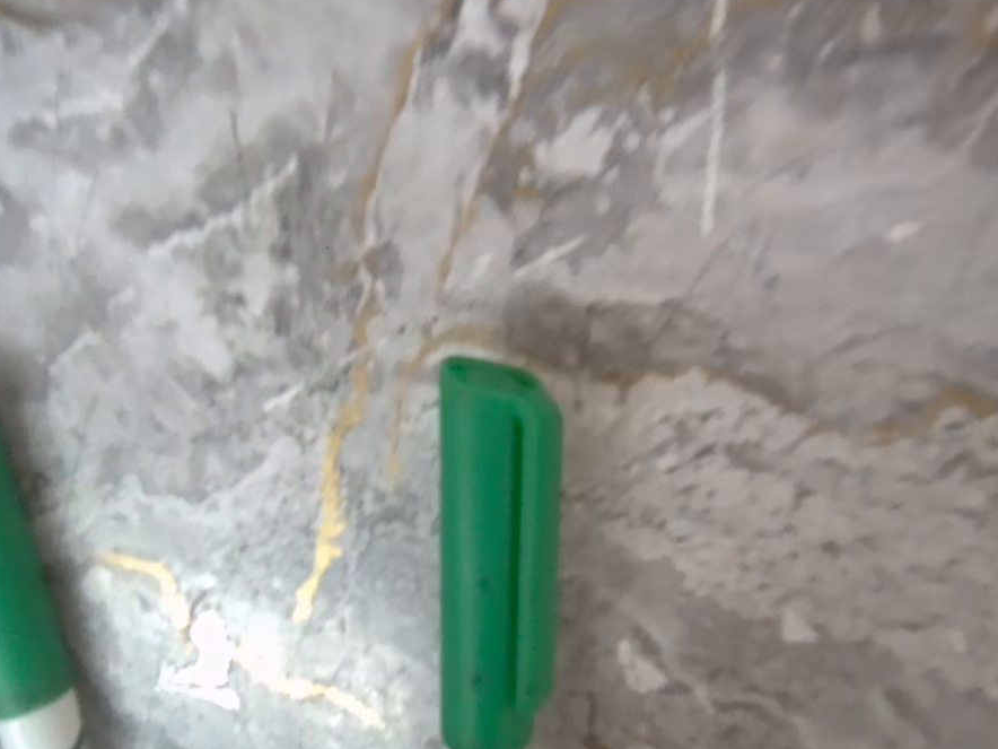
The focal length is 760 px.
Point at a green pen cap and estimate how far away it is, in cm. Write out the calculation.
Location: (480, 672)
Endpoints: (442, 560), (557, 559)
Span in the image = √((557 - 442)² + (560 - 559)²) = 115 px
True span ≈ 1.2 cm
Distance from the camera = focal length · true span / span in the image = 760 · 1.2 / 115 = 7.9 cm
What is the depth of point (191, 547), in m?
0.103
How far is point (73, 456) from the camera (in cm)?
10.4
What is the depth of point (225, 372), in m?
0.099
